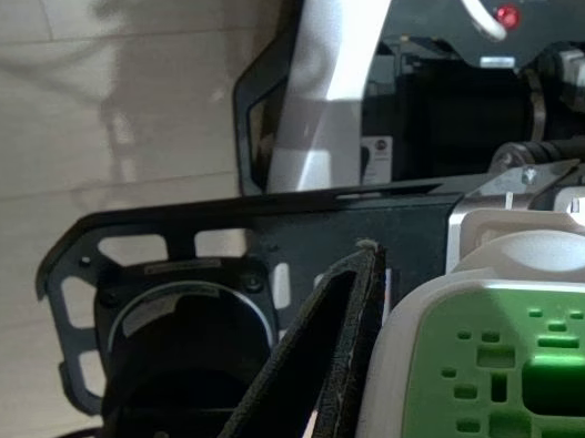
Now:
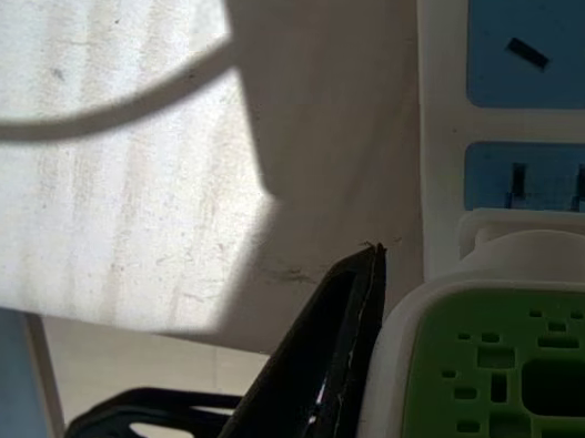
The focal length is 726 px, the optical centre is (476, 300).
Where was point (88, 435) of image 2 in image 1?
[59, 273]
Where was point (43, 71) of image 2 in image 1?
out of view
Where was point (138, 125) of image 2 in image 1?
out of view
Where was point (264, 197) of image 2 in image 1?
out of view
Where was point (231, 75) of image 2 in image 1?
out of view
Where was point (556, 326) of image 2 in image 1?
on the gripper
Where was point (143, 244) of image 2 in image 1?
out of view
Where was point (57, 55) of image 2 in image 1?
out of view
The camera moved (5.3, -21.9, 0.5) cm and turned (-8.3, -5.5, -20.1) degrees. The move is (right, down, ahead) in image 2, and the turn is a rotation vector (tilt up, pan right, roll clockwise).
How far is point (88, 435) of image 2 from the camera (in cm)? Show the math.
Same point in image 1: (59, 273)
Lens distortion: small
Without the rotation = (59, 273) rotated by (8.3, 5.5, 20.1) degrees = (187, 44)
Parallax in y = 44 − 435 = -391 px
Pixels from centre = 44 − 300 = -256 px
Depth = (focal length × move down − pixels from centre × move ahead) ÷ parallax = (726 × (-21.9) − (-256) × 0.5) ÷ (-391) = (-15899.4 − (-128)) ÷ (-391) = -15771.4 ÷ (-391) = 40.3 cm
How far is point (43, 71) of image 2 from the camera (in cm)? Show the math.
Same point in image 1: out of view, so can't triangulate
Depth ≈ 15.6 cm
